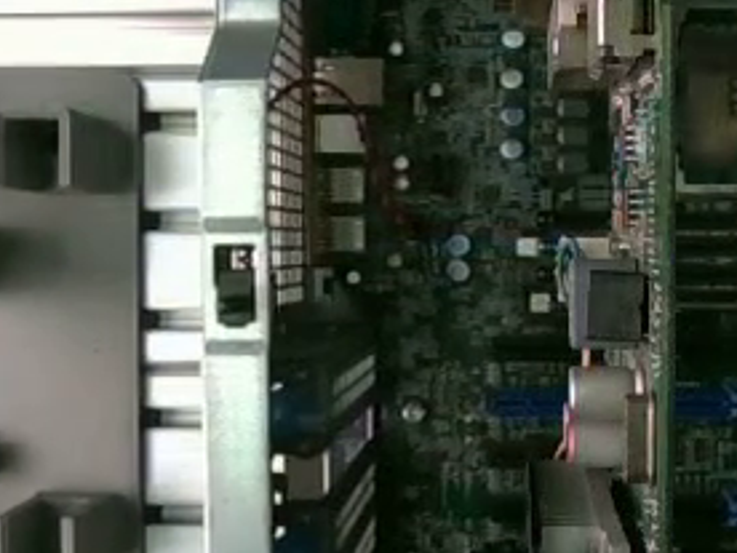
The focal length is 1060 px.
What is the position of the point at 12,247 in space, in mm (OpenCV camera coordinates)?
(-141, -12, 445)

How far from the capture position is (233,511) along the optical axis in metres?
0.262

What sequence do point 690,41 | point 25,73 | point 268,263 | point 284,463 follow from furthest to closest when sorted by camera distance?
point 25,73, point 690,41, point 284,463, point 268,263

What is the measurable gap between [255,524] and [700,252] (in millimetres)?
209

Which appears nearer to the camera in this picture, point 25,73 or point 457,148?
point 457,148

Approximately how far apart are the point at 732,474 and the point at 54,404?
0.271 meters

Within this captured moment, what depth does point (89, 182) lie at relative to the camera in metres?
0.415

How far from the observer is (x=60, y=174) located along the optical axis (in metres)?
0.401

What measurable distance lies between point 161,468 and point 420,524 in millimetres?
111

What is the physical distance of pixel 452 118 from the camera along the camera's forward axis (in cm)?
40.0

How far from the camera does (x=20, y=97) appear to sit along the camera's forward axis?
0.444 metres

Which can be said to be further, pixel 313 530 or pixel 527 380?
pixel 527 380

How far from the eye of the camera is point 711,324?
0.386 metres

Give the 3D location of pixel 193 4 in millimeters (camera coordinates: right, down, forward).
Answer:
(-68, -109, 434)

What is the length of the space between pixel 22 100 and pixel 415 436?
0.207 metres

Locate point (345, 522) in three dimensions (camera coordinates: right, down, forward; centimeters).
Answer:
(-0.6, 7.7, 33.3)

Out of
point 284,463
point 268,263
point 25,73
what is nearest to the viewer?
point 268,263

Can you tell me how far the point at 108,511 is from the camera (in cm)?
43.0

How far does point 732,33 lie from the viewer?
1.248 feet

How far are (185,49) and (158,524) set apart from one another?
193 mm

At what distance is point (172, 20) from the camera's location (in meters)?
0.436

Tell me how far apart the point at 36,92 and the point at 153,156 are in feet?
0.173

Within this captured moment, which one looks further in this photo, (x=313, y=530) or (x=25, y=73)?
(x=25, y=73)
